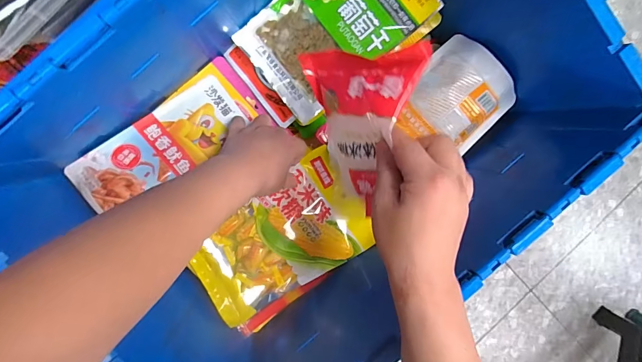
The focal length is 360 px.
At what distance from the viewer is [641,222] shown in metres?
1.203

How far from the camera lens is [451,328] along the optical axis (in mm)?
286

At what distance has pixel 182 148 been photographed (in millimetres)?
486

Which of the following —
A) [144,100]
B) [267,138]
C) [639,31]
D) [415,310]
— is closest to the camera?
[415,310]

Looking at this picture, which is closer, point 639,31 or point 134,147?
point 134,147

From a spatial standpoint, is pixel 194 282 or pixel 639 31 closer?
pixel 194 282

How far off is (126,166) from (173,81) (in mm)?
132

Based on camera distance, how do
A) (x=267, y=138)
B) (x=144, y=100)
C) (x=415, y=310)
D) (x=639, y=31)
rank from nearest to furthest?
(x=415, y=310) → (x=267, y=138) → (x=144, y=100) → (x=639, y=31)

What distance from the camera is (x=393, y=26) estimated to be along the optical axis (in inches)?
19.07

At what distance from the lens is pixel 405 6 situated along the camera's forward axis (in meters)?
0.483

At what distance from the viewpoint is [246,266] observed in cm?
51.6

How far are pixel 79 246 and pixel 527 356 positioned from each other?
1429 mm

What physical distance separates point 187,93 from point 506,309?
1204mm

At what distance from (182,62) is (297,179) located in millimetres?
225

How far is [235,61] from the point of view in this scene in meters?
0.525

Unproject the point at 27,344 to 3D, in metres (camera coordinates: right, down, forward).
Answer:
(-0.145, 0.081, 0.179)

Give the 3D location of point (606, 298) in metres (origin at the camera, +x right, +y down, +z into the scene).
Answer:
(0.963, 0.397, 1.238)

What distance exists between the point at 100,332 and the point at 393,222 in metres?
0.220

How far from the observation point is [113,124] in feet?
1.544

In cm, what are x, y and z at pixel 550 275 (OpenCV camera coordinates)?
(76.0, 31.2, 121.0)

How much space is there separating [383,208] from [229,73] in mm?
336

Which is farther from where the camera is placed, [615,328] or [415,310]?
[615,328]

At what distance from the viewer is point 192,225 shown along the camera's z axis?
29.4 centimetres
